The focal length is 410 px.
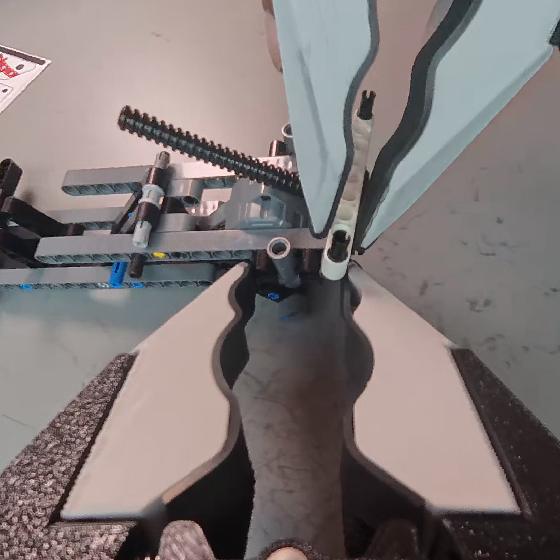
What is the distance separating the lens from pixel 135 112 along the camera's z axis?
0.126 m

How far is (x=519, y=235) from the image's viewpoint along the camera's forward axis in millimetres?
187

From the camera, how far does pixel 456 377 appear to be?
0.084 metres

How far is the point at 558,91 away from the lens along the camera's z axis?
0.741ft

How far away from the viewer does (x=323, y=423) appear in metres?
0.158

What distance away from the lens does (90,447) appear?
7.2cm

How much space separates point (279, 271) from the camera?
14.0 cm

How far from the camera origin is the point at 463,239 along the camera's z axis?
19.0 centimetres

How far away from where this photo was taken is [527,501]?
0.059 metres
